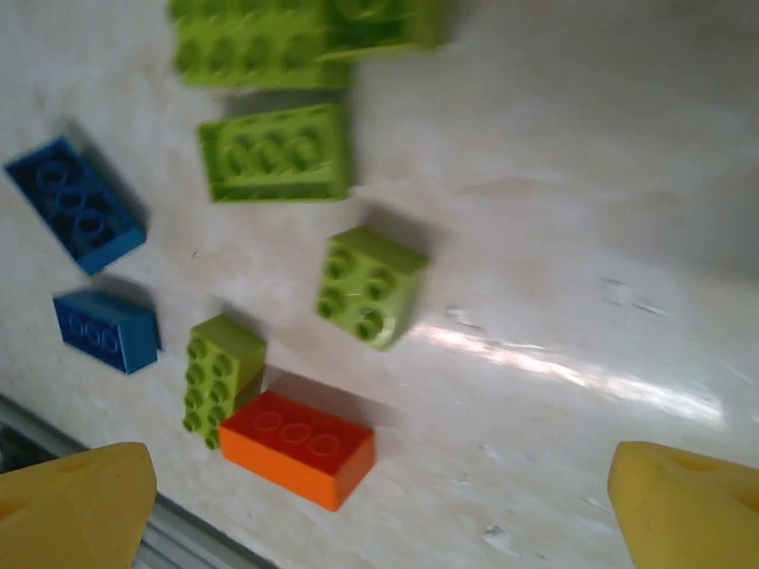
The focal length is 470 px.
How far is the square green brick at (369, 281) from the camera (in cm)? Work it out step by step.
True size: about 3.5 cm
Opposite edges: (346, 331), (389, 241)
Size in the image = sqrt((389 - 346)^2 + (331 - 241)^2) = 100 px
Distance from the camera = focal length * true size / size in the image = 470 * 3.5 / 100 = 16.4 cm
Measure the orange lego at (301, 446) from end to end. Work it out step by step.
True size: about 6.5 cm
Opposite edges: (235, 415), (364, 476)
Size in the image = sqrt((364 - 235)^2 + (476 - 415)^2) = 143 px
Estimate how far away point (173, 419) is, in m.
0.290
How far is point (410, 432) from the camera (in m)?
0.194
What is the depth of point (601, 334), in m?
0.142
